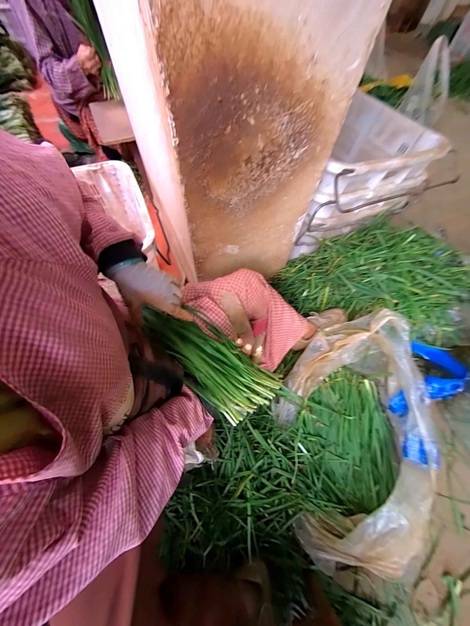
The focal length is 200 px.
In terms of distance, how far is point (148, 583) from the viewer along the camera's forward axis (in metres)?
0.30

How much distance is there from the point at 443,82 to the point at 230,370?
1246 millimetres

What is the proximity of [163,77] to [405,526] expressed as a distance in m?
0.96

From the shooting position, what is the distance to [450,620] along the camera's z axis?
47.6 centimetres

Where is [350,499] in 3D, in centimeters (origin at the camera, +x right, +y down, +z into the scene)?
(32.5, 52.7, 57.4)

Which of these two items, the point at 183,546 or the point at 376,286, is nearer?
the point at 183,546

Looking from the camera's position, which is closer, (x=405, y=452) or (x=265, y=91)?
(x=265, y=91)

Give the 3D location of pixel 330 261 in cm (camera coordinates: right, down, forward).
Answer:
(34.8, -18.9, 74.2)

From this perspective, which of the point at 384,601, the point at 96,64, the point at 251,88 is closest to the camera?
the point at 251,88

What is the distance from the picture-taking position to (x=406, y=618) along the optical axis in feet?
1.59

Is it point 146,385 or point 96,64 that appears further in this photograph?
point 96,64

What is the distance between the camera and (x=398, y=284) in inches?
25.73

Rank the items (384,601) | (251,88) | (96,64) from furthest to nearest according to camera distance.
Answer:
(96,64)
(384,601)
(251,88)

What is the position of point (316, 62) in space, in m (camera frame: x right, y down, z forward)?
(0.132, -0.406, 0.330)

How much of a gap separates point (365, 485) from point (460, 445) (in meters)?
0.35

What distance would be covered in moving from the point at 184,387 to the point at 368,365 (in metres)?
0.62

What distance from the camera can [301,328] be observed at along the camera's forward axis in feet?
2.30

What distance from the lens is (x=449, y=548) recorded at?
0.55 metres

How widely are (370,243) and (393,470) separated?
72.3 centimetres

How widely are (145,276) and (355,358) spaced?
0.65 metres

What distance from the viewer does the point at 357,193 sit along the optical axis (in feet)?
1.97

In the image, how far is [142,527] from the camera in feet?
0.84

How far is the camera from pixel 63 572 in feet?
0.62
